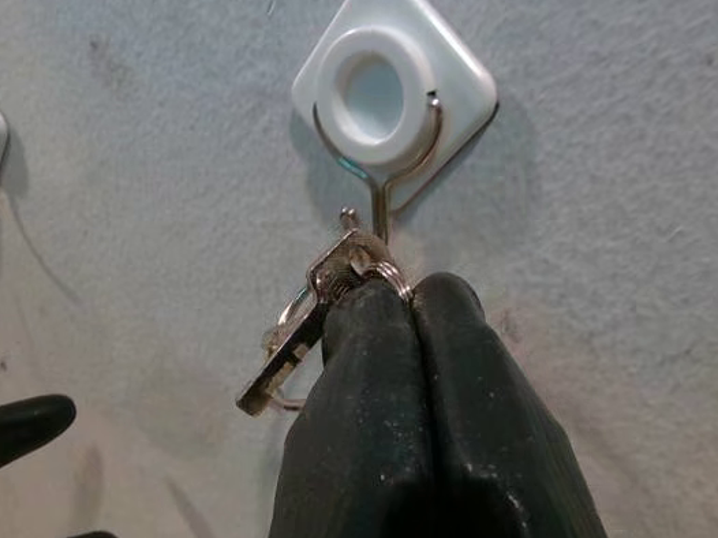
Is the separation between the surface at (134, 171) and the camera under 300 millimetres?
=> yes
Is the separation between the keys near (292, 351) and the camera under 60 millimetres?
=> no
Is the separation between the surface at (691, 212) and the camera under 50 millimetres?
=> no
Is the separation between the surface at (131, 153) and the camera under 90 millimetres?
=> no
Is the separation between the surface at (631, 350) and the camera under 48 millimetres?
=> no
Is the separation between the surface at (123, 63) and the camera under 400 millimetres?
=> yes
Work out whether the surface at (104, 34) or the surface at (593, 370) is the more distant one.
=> the surface at (104, 34)
